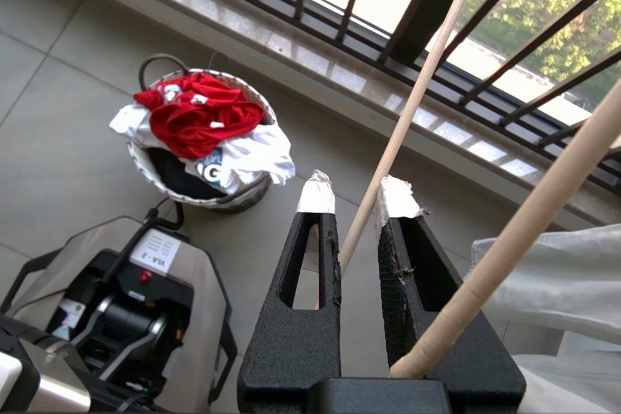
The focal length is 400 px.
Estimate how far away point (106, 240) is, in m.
1.023
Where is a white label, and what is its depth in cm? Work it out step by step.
Position in the image: (155, 250)
Endpoints: (146, 268), (162, 233)
Apparent size = sqrt((162 - 146)^2 + (268 - 233)^2) = 38 px
Actual size: about 9.8 cm
Depth = focal length * actual size / apparent size = 400 * 9.8 / 38 = 103.2 cm
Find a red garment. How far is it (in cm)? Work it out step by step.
Position in the image: (182, 120)
Endpoints: (153, 133), (238, 89)
Apparent size = sqrt((238 - 153)^2 + (133 - 89)^2) = 96 px
Actual size: about 22.7 cm
Depth = focal length * actual size / apparent size = 400 * 22.7 / 96 = 94.6 cm
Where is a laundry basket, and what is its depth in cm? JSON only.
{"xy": [253, 192], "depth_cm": 102.5}
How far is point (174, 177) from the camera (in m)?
0.988
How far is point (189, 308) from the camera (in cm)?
103.2
